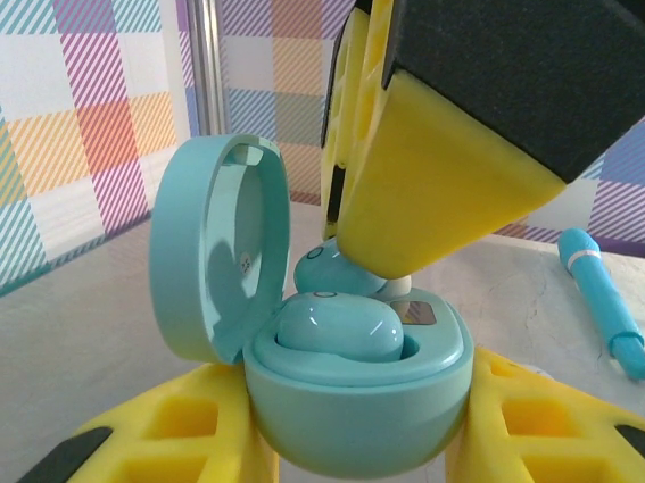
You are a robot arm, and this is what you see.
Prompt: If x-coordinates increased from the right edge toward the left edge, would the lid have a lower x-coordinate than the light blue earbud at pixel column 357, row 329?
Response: no

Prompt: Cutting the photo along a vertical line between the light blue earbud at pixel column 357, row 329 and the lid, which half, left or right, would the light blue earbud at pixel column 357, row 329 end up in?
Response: right

